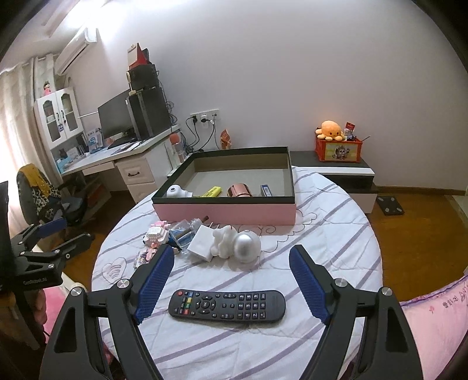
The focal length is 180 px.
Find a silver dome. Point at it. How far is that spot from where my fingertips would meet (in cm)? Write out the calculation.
Where the fingertips would meet: pixel (232, 249), depth ≈ 12.9 cm
Silver dome: pixel (248, 244), depth ≈ 24.6 cm
Forward = object depth − fingertip depth = 24.6 − 12.9 = 11.7 cm
Right of the fingertips ≈ 2.3 cm
Down from the fingertips ≈ 2.5 cm
Distance = √(forward² + right² + down²) = √(11.7² + 2.3² + 2.5²) = 12.2 cm
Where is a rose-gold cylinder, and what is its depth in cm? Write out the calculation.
Position in the image: (240, 190)
Edge pixels: (227, 190), (249, 190)
Span in pixels = 249 − 227 = 22 px
Physical span ≈ 4.2 cm
Depth = focal length × physical span ÷ span in pixels = 180 × 4.2 ÷ 22 = 34.4 cm
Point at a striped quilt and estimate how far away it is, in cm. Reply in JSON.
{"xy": [322, 234], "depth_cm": 26.7}
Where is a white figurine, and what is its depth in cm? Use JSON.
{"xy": [224, 241], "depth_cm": 25.0}
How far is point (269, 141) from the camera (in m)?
1.343
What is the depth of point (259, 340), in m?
0.156
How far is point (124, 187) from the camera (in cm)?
206.2
